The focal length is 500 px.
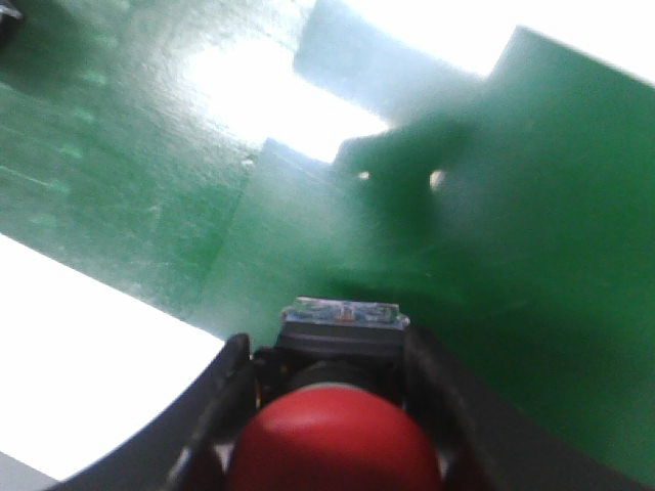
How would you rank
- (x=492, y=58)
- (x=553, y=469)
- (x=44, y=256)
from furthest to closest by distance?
1. (x=44, y=256)
2. (x=492, y=58)
3. (x=553, y=469)

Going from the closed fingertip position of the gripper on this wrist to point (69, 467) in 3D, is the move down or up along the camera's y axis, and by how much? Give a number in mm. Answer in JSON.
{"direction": "down", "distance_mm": 77}

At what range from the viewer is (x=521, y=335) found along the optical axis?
7.15 inches

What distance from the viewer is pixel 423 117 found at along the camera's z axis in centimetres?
17.3

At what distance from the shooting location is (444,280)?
0.18 m

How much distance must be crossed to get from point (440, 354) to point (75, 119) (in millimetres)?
162

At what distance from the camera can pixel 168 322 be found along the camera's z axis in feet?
0.72

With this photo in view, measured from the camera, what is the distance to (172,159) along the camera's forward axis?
0.623ft

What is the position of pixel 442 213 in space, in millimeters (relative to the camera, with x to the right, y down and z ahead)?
(42, -7, 178)

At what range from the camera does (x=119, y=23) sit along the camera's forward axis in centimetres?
18.1

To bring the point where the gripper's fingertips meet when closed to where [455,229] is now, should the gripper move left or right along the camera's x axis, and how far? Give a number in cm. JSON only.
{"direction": "right", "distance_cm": 4.4}

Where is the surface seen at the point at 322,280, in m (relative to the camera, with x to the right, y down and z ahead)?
(0.000, 0.018, 0.191)

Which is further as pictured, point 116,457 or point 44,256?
point 44,256

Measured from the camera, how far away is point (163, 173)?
19.1cm

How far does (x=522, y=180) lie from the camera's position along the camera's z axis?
17.3cm

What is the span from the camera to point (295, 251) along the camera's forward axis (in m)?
0.19

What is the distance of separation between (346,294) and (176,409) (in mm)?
113

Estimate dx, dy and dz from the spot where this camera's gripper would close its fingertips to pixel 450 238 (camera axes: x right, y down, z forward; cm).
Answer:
(4.2, -3.0, 6.3)

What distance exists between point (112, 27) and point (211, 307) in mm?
109

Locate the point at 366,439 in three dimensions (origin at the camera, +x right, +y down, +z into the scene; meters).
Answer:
(0.007, 0.034, 0.085)

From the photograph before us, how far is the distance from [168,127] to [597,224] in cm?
15.6

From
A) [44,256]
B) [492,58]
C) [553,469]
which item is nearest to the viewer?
[553,469]

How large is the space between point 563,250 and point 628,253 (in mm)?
21

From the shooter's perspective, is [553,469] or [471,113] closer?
[553,469]

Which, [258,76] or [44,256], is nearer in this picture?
[258,76]

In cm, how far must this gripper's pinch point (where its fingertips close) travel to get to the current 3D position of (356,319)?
1.3

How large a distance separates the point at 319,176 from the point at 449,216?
0.05 m
